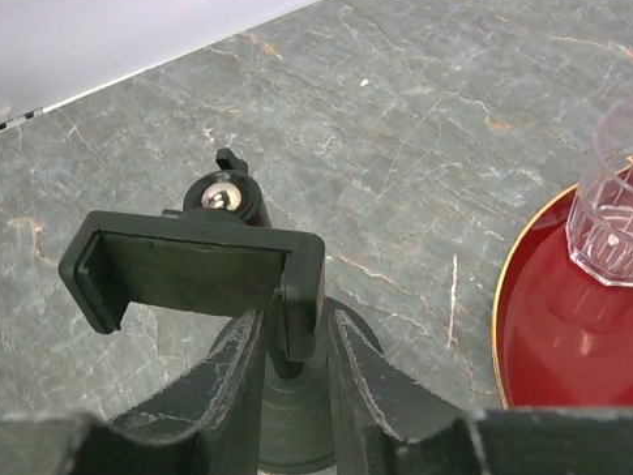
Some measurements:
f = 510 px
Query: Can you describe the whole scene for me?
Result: A black holder with a clamp and a ball joint stands on a round base, on a grey marbled surface. To the right is a red round tray with a gold rim, holding a clear faceted glass. Dark gripper fingers reach in from the bottom edge, and a pale panel fills the top left corner.
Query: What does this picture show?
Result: It shows a robot gripper's view of a black clamp-style holder on a grey marbled surface, beside a red tray with a clear glass on it.
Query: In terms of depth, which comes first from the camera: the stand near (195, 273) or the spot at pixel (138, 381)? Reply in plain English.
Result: That's the stand near (195, 273).
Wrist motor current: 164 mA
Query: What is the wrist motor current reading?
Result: 164 mA
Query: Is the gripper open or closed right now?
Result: Partly open
